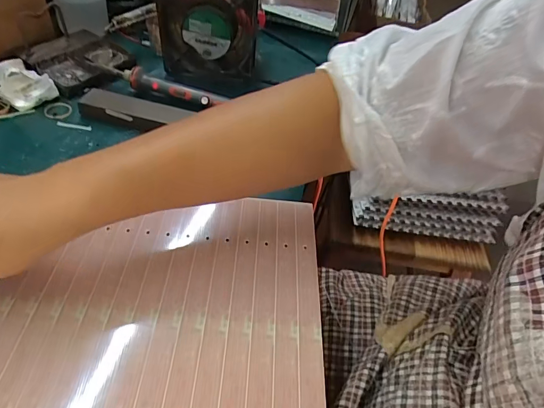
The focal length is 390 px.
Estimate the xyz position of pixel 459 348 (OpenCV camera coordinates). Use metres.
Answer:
(0.150, 0.116, 0.311)

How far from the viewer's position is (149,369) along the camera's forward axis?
251 mm

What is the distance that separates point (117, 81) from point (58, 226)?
0.31 metres

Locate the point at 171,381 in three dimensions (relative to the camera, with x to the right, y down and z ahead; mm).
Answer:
(-65, 116, 247)

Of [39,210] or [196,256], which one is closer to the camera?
[39,210]

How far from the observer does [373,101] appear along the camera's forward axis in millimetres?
262

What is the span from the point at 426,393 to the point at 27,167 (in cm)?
40.9

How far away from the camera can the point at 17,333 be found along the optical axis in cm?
25.7

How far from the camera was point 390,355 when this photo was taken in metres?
0.33

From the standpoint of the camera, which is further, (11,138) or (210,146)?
(11,138)

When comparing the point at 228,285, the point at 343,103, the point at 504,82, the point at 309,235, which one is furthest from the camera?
the point at 309,235

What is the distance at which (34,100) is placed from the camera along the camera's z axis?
1.446ft

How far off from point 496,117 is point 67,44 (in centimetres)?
52.5

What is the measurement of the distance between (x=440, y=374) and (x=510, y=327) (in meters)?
0.10

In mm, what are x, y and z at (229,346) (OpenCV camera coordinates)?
(-30, 100, 268)

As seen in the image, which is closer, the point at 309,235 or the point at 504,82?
the point at 504,82

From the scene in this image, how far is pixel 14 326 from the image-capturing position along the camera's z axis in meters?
0.26

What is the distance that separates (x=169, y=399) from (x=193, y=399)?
1.5 centimetres

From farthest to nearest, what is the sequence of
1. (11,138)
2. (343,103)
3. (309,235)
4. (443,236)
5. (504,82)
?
(443,236), (11,138), (309,235), (343,103), (504,82)

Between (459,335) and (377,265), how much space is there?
364mm

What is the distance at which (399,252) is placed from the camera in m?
0.65

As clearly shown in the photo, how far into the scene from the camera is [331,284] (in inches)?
16.85

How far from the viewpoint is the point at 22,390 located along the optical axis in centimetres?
23.5
